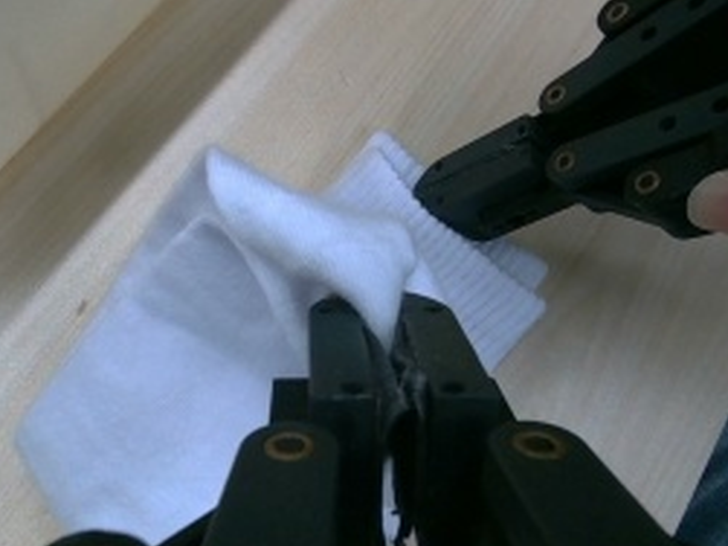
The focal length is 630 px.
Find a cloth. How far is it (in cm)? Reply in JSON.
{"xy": [152, 405], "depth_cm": 16.7}
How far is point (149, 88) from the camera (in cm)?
19.3
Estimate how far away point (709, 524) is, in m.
0.26
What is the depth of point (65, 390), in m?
0.17
